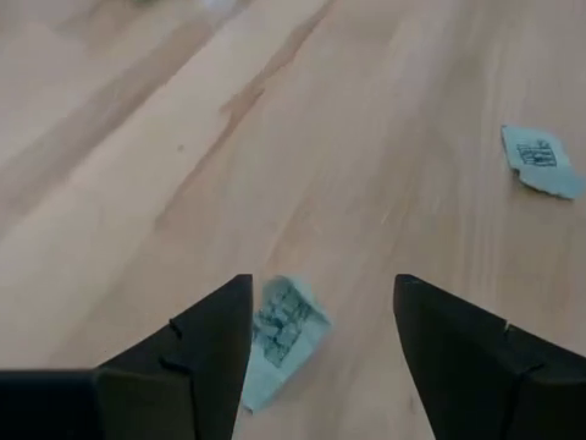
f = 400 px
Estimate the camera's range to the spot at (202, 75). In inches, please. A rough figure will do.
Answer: Looking through the camera, the spot at (202, 75) is about 9 inches away.
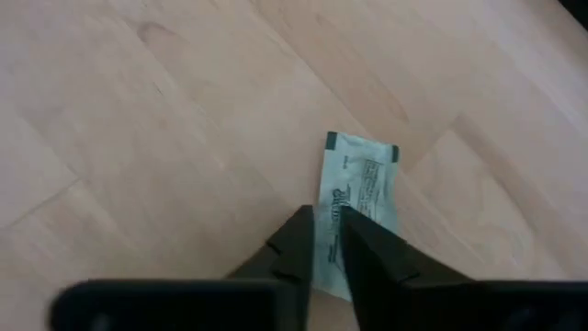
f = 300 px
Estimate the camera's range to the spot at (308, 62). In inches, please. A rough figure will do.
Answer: Looking through the camera, the spot at (308, 62) is about 5 inches away.
